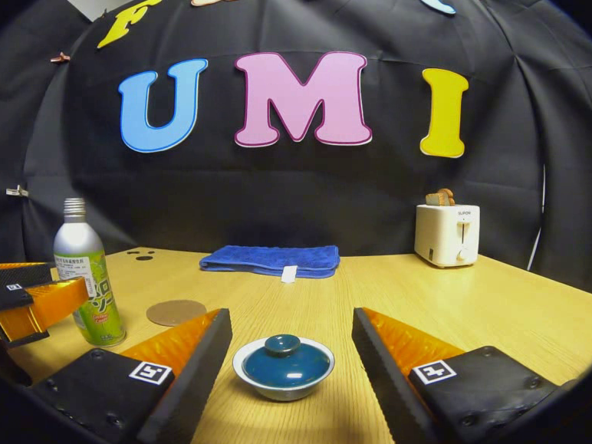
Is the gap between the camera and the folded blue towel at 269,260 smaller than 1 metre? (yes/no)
yes
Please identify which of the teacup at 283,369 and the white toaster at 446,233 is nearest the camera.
teacup
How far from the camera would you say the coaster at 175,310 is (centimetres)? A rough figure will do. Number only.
34
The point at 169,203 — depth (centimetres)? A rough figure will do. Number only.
73
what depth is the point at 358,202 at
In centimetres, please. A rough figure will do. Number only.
71
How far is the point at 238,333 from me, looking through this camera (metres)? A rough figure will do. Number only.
0.30
